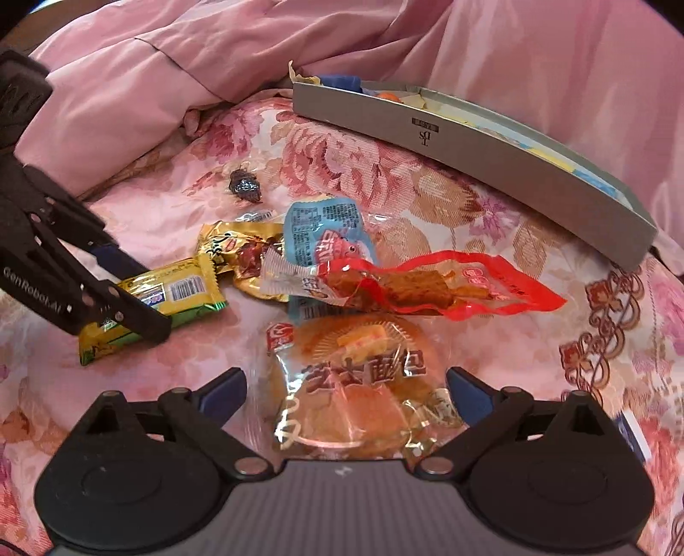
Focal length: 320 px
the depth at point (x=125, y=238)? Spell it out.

twenty-three centimetres

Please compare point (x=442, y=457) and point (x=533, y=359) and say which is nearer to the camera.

point (x=442, y=457)

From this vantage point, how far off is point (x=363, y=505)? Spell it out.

five centimetres

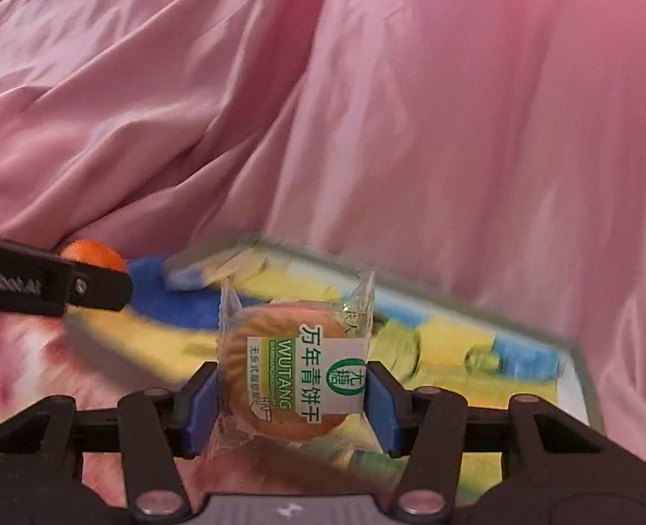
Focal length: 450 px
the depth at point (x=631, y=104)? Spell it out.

thirty-six centimetres

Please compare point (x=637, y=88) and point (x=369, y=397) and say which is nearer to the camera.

point (x=369, y=397)

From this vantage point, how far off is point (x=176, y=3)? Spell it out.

forty-four centimetres

